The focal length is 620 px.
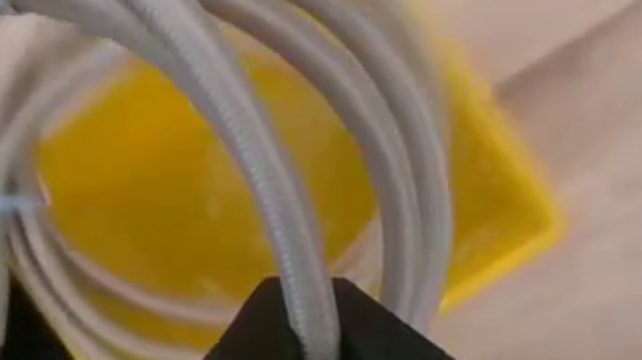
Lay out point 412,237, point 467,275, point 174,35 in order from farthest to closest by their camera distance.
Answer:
point 467,275 → point 412,237 → point 174,35

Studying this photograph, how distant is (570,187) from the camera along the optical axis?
250mm

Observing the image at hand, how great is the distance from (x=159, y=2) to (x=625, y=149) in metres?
0.217

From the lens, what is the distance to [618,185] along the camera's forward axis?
0.248 m

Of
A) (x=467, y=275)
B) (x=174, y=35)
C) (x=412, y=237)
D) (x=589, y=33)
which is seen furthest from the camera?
(x=589, y=33)

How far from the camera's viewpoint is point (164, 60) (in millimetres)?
81

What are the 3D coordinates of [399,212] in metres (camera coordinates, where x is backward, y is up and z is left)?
(-0.110, -0.006, -0.013)

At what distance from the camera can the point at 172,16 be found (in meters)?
0.077

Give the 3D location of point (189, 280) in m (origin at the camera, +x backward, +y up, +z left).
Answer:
(-0.256, -0.043, 0.056)

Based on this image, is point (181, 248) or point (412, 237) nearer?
point (412, 237)

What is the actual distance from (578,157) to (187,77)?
0.204 meters

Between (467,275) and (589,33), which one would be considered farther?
(589,33)

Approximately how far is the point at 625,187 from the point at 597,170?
0.041 ft

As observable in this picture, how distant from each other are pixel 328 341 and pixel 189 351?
0.127 metres

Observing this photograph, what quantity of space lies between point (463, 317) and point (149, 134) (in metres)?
0.149

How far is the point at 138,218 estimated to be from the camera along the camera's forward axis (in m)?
0.253

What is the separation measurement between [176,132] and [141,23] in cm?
17.0

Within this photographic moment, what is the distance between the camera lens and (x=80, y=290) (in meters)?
0.194

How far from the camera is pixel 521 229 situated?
0.615 ft

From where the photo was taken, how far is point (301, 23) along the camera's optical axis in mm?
100

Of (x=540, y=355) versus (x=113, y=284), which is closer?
(x=113, y=284)

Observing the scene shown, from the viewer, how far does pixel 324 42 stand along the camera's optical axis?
102mm

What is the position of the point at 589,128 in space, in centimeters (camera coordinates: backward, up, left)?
(-24.7, 1.9, -10.1)
